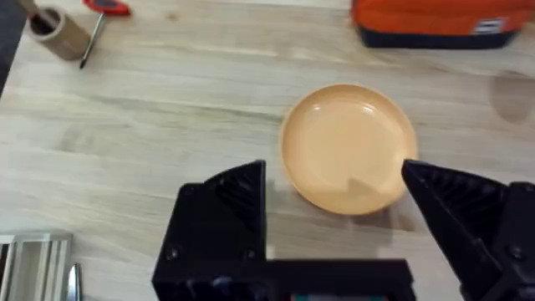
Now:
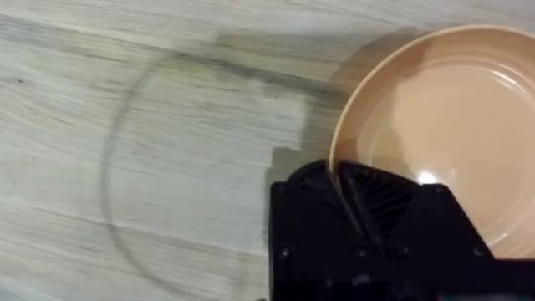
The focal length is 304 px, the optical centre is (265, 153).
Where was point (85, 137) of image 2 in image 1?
[155, 151]
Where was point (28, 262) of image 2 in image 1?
[115, 223]
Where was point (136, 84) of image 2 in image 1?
[183, 122]
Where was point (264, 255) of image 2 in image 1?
hidden
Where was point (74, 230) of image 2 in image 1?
[144, 201]
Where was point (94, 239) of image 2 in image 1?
[155, 206]
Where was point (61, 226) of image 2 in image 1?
[137, 200]
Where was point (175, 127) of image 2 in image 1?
[202, 142]
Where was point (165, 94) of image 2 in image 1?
[197, 126]
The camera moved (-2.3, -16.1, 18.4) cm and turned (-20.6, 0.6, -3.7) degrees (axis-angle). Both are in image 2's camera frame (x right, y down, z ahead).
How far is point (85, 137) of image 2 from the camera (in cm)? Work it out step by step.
In image 1: (155, 151)
Lens distortion: small
Corrected for the turn = (155, 151) rotated by (20.6, -0.6, 3.7) degrees = (147, 28)
Parallax in y = 28 - 137 = -109 px
Pixels from centre = 28 - 153 = -125 px
Depth = (focal length * move down - pixels from centre * move ahead) / parallax = (304 * (-16.1) - (-125) * 18.4) / (-109) = (-4894.4 - (-2300)) / (-109) = -2594.4 / (-109) = 23.8 cm
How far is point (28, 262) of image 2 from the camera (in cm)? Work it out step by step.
In image 1: (115, 223)
Lens distortion: small
Corrected for the turn = (115, 223) rotated by (20.6, -0.6, 3.7) degrees = (112, 103)
Parallax in y = 103 - 262 = -159 px
Pixels from centre = 103 - 153 = -50 px
Depth = (focal length * move down - pixels from centre * move ahead) / parallax = (304 * (-16.1) - (-50) * 18.4) / (-159) = (-4894.4 - (-920)) / (-159) = -3974.4 / (-159) = 25.0 cm
